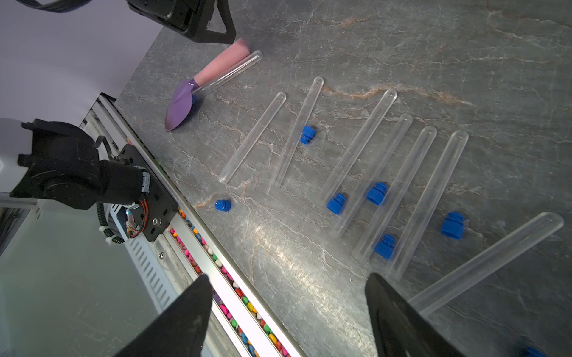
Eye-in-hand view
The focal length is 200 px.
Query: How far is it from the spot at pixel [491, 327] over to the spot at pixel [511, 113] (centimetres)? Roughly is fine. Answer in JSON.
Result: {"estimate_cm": 18}
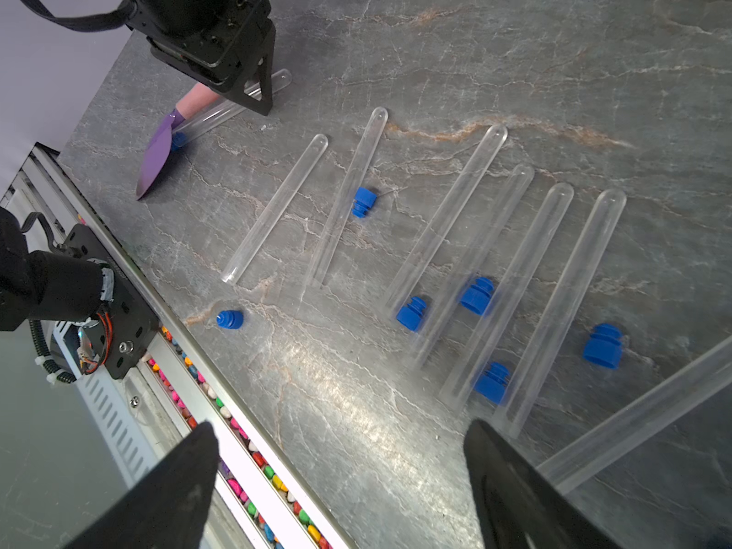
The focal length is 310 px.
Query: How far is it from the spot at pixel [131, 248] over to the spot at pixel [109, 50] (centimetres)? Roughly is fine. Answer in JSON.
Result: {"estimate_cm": 32}
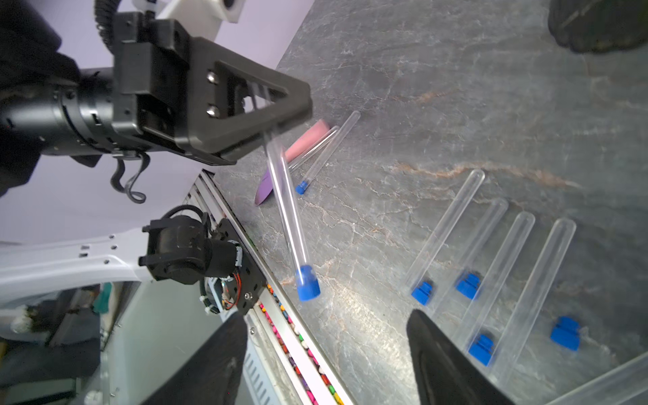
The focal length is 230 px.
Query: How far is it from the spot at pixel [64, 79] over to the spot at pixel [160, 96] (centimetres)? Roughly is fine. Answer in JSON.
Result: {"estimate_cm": 8}
